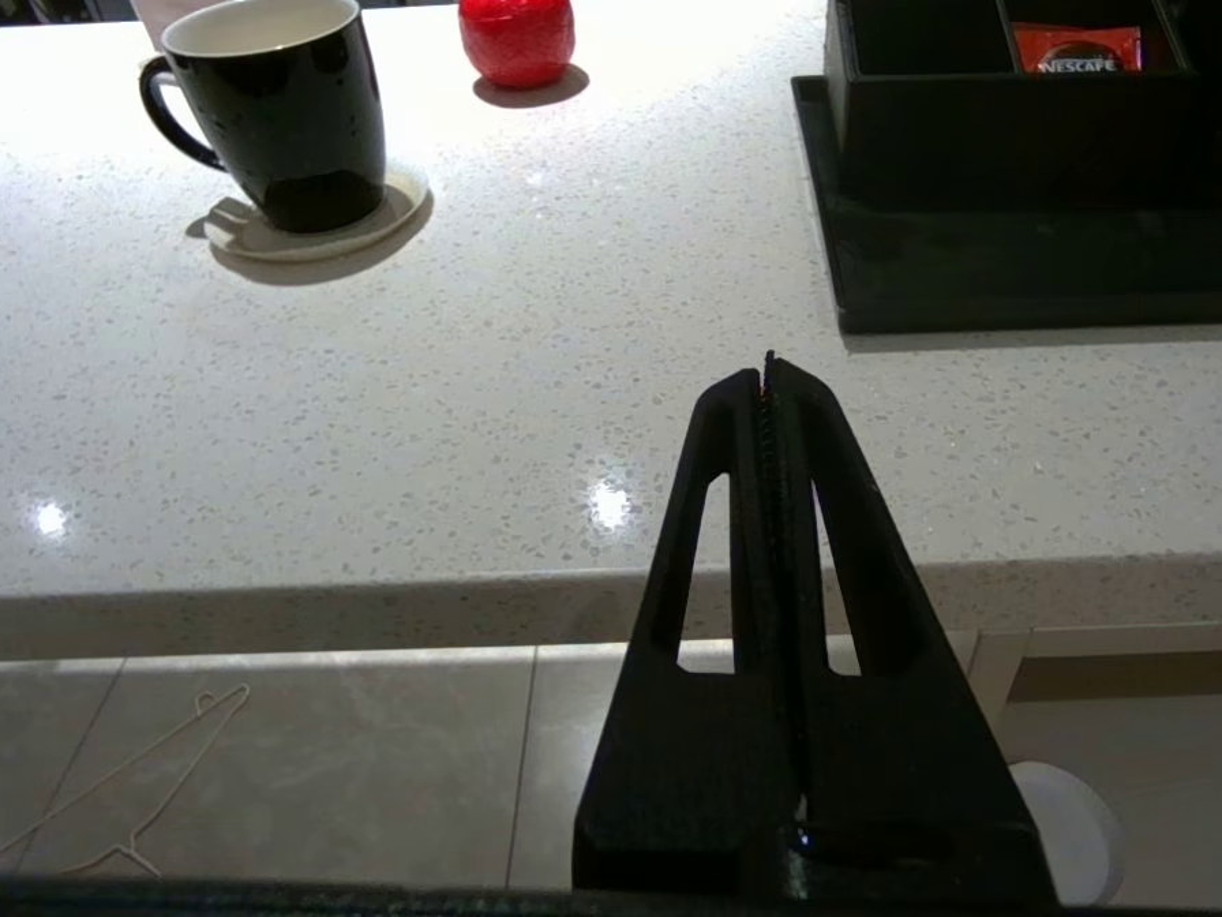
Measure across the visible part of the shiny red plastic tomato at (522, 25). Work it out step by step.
True size: about 7.0 cm
Opposite edges: (461, 33), (572, 19)
Apparent size = sqrt((572 - 461)^2 + (33 - 19)^2) = 112 px
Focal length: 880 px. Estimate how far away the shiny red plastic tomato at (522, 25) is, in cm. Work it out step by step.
Distance from the camera = focal length * true size / apparent size = 880 * 7.0 / 112 = 55.0 cm
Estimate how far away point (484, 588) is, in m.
0.28
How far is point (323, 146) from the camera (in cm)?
41.6
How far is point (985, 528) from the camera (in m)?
0.28
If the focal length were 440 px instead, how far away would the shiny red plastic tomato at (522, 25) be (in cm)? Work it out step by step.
Distance from the camera = focal length * true size / apparent size = 440 * 7.0 / 112 = 27.5 cm
